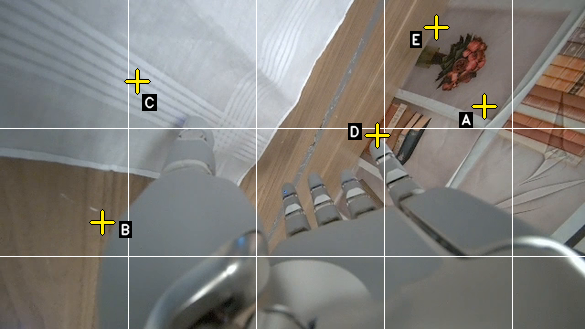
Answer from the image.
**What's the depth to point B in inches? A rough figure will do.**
About 5 inches from the camera.

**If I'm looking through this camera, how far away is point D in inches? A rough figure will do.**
Point D sits about 20 inches away.

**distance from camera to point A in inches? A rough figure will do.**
Roughly 15 inches from the viewpoint.

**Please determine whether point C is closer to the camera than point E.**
Yes

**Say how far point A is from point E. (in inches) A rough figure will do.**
I get 7 inches.

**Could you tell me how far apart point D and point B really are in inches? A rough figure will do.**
20 inches or so.

